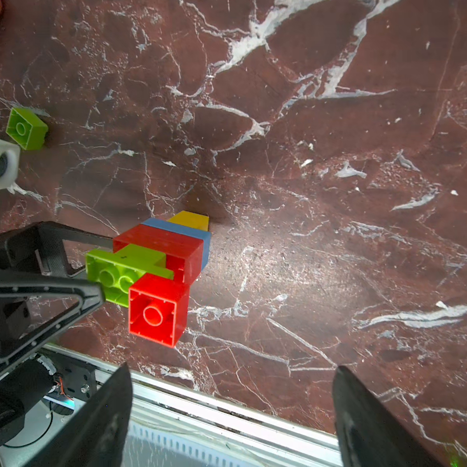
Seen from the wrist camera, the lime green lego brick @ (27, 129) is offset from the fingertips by twenty-four centimetres left.
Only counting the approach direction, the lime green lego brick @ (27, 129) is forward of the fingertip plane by twenty-five centimetres.
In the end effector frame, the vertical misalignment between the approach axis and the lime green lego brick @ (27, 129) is five centimetres up.
